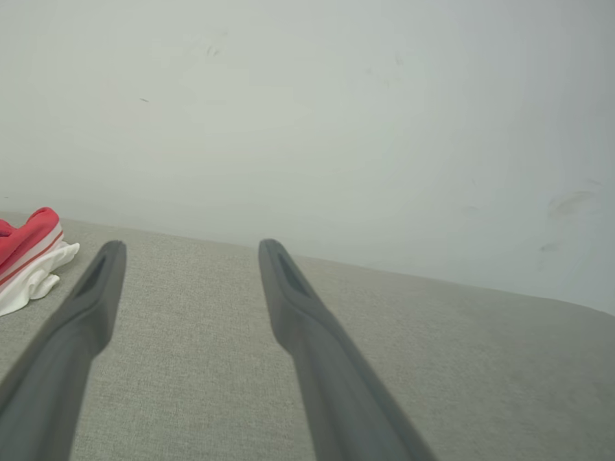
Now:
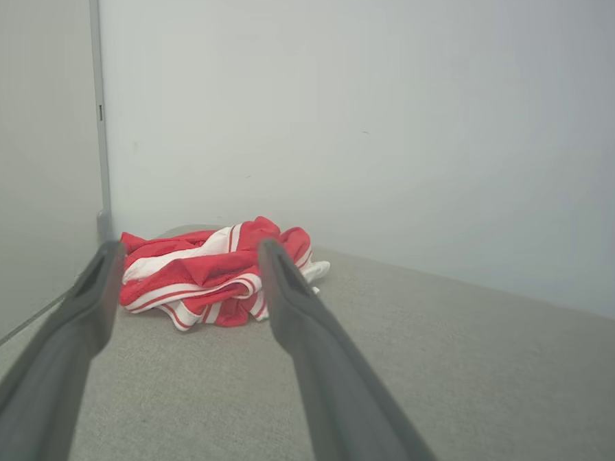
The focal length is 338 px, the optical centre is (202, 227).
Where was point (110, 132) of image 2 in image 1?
out of view
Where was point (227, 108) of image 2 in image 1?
out of view
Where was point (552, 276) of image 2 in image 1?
[313, 233]
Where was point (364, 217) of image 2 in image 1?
[156, 190]
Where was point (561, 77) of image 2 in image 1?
[307, 53]
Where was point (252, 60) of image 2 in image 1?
[12, 11]
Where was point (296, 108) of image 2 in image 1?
[71, 72]
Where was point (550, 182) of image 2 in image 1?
[304, 151]
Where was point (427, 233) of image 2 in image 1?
[213, 203]
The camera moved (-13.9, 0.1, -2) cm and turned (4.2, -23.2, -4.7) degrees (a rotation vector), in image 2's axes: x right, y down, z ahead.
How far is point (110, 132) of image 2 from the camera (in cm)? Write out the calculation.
In image 1: out of view, so can't triangulate
Depth by eye ≈ 87.8 cm
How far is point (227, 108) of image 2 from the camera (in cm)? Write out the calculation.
In image 1: out of view, so can't triangulate
Depth by eye ≈ 71.6 cm
